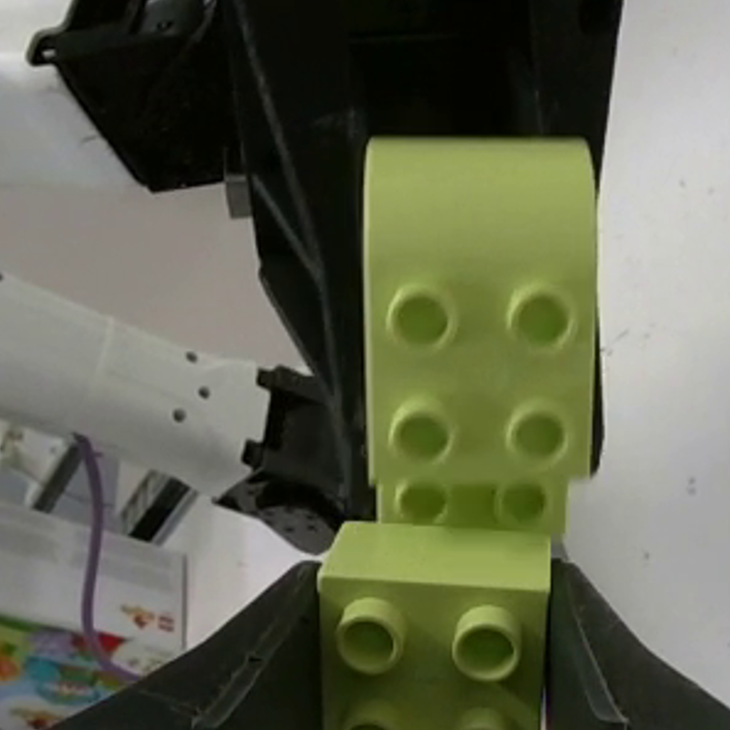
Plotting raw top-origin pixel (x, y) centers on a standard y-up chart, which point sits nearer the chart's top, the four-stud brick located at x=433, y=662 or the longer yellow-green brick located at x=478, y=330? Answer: the four-stud brick
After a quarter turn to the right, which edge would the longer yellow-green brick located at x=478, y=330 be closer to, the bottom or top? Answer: bottom
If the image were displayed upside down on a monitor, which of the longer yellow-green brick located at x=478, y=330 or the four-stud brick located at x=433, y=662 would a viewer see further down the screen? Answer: the longer yellow-green brick
